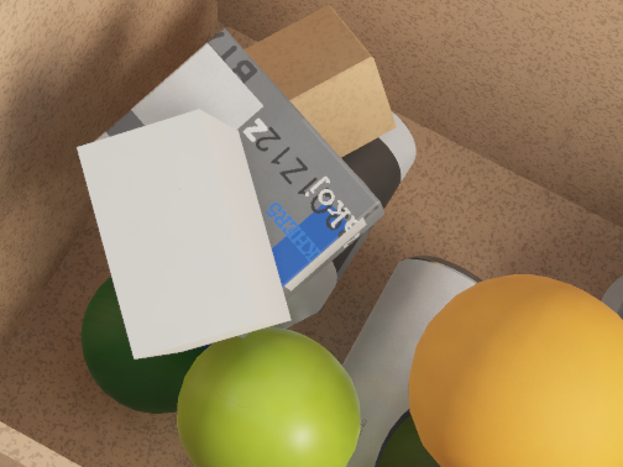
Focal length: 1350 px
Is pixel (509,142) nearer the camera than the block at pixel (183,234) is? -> no
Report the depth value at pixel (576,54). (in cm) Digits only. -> 54.1
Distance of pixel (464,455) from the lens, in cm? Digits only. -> 43.7
